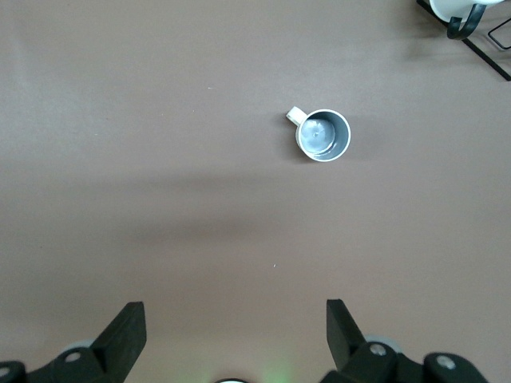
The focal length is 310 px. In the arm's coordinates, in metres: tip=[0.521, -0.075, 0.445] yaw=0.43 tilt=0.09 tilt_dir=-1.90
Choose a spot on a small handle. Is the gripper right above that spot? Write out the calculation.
Small handle: pixel (295, 115)
Going straight down, the gripper lands at: (264, 181)
Gap right in the picture ≈ 0.059 m
Gap up in the picture ≈ 0.123 m
Picture right, in the arm's axes = (cos(yaw), sin(yaw)) = (cos(0.43), sin(0.43)) = (0.909, 0.417)
Picture up, in the arm's axes = (-sin(yaw), cos(yaw)) = (-0.417, 0.909)
Move = gap right × picture right + gap up × picture up = 0.059 × (0.909, 0.417) + 0.123 × (-0.417, 0.909) = (0.002, 0.136) m
Goal = tip + move = (0.521, -0.075) + (0.002, 0.136) = (0.523, 0.061) m
Distance to move = √(0.002² + 0.136²) = 0.136 m
Lined up (within 0.02 m)? 0.136 ≥ 0.02, so no
